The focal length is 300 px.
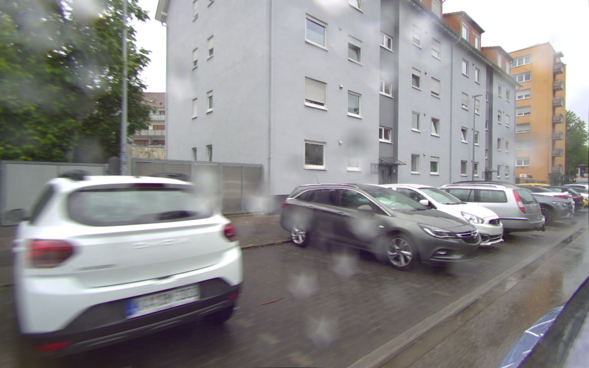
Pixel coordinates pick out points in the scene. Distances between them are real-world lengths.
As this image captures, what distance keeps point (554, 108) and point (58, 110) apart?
66083 mm

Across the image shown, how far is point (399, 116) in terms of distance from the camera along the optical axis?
1873 centimetres

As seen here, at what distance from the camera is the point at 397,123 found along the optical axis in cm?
1879

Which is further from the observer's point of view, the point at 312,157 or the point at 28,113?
the point at 312,157

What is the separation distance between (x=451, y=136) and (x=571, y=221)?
499 inches

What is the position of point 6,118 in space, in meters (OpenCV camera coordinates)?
(-7.23, -1.53, 7.76)

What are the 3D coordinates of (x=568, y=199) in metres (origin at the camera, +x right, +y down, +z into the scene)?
(10.23, 0.69, 11.21)

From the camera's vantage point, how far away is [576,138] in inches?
2506

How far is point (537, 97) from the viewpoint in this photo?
49821 millimetres

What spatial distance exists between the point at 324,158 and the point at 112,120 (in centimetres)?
886

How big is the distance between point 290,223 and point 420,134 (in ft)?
52.6

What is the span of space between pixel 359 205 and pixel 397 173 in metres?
13.9

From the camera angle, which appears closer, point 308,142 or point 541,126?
point 308,142

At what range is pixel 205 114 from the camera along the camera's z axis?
1632cm

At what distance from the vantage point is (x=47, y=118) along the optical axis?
8099 mm

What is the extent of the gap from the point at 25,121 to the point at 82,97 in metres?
1.47

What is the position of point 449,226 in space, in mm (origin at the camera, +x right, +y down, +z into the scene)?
(2630, 728, 5031)

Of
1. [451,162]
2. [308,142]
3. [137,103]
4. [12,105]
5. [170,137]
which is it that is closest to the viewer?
[12,105]

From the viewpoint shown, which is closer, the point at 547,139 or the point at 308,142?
the point at 308,142

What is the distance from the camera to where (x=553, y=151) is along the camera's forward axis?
1959 inches

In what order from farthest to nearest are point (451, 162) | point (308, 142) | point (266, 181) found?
1. point (451, 162)
2. point (308, 142)
3. point (266, 181)

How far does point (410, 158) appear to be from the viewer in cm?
1959

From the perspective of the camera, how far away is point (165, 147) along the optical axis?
68.4 feet
